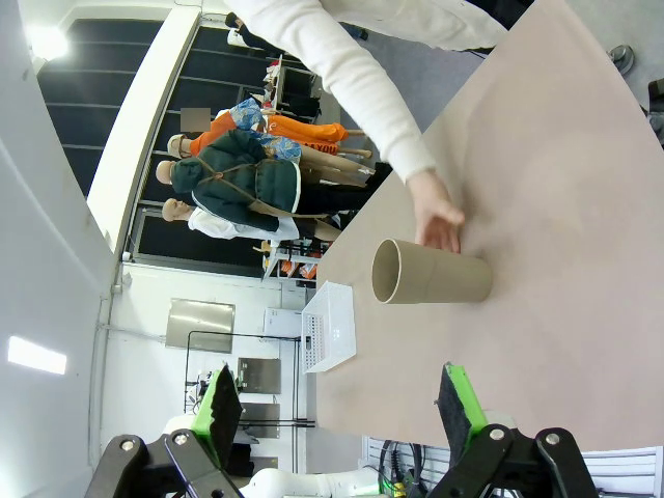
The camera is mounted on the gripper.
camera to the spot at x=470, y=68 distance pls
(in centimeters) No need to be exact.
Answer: The depth is 191 cm.
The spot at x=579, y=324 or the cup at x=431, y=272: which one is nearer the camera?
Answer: I'd say the spot at x=579, y=324.
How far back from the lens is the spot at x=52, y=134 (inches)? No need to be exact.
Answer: It's roughly 74 in from the lens.
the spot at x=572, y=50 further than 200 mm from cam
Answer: Yes.
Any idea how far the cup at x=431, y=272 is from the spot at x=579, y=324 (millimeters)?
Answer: The distance is about 196 mm.
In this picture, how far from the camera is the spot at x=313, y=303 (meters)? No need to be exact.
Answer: The camera is 1.21 m from the spot at x=313, y=303.
